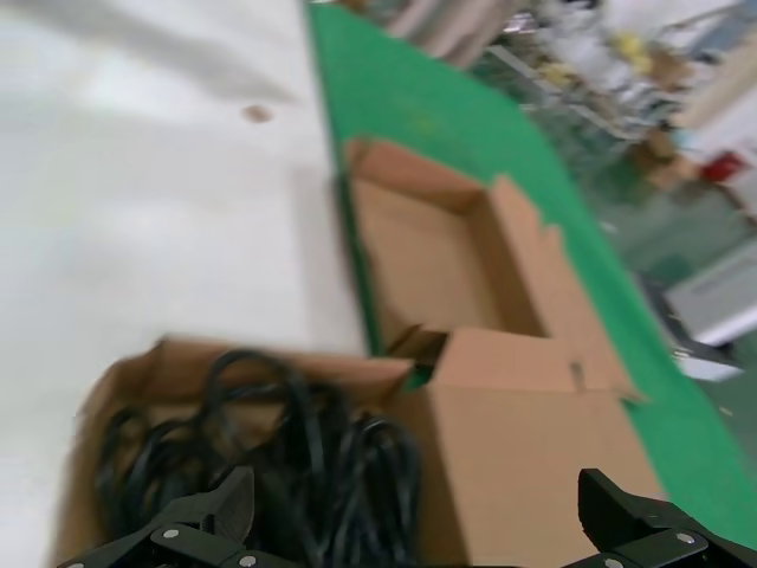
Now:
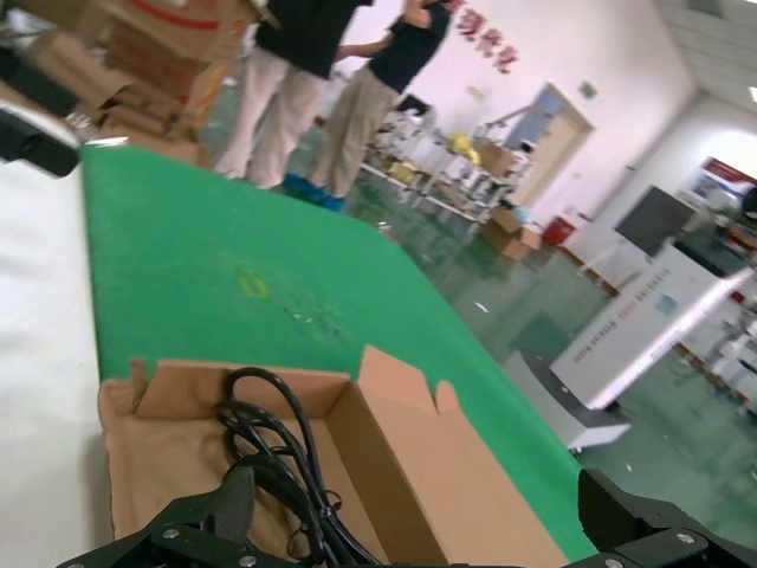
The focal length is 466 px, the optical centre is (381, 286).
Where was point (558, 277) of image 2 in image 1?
[706, 218]
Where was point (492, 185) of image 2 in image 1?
[656, 100]
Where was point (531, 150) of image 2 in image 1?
[716, 63]
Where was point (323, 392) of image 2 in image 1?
[467, 194]
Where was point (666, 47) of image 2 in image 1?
out of view
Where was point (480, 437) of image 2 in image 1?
[574, 273]
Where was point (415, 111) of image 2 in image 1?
[586, 4]
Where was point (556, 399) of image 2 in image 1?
[664, 321]
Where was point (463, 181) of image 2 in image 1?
[620, 93]
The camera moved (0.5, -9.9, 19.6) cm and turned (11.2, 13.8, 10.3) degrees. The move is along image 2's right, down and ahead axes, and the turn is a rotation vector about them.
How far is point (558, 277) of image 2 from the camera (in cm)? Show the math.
In image 1: (706, 218)
Lens distortion: small
Without the rotation = (706, 218) rotated by (-11.2, -13.8, -10.3) degrees = (550, 272)
Parallax in x = 550 − 558 = -8 px, too small to triangulate
Depth ≈ 587.3 cm
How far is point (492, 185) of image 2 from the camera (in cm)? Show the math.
In image 1: (656, 100)
Lens distortion: small
Without the rotation = (656, 100) rotated by (-11.2, -13.8, -10.3) degrees = (487, 181)
Parallax in x = 487 − 492 = -5 px, too small to triangulate
Depth ≈ 546.1 cm
